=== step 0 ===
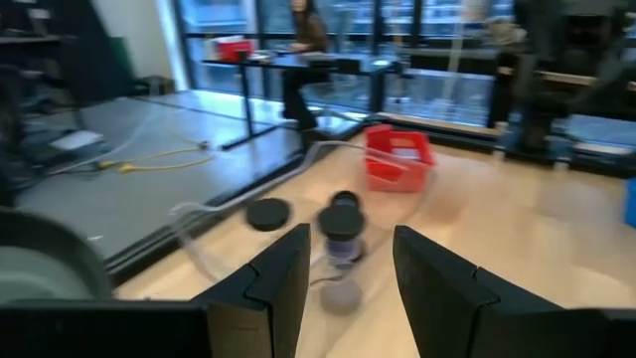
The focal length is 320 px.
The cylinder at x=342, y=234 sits twenty-eight centimetres from the camera.
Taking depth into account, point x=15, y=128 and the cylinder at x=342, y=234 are three hundred forty-eight centimetres apart.
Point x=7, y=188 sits two hundred seventeen centimetres from the camera.
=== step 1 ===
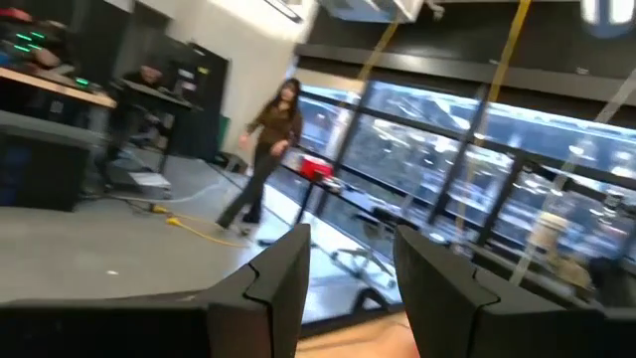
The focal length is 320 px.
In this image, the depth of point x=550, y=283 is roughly one hundred two centimetres.
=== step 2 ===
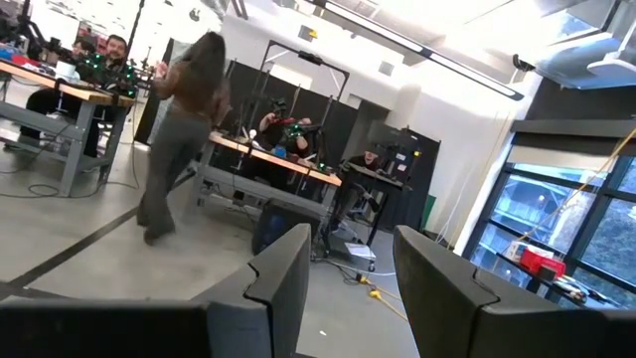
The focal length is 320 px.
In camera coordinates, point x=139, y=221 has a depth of two hundred fifty-six centimetres.
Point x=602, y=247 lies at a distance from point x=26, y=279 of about four hundred eighty centimetres.
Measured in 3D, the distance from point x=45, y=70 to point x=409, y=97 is four hundred eleven centimetres.
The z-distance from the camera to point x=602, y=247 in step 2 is three hundred thirty-seven centimetres.
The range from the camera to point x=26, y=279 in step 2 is one hundred fifty-seven centimetres.
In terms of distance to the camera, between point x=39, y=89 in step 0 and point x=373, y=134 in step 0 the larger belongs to point x=39, y=89 in step 0.
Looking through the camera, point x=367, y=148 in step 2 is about three hundred thirty-eight centimetres away.
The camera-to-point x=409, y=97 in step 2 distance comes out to four hundred seventy-three centimetres.
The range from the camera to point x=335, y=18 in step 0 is three hundred forty-two centimetres.
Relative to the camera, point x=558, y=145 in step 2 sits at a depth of four hundred nine centimetres.
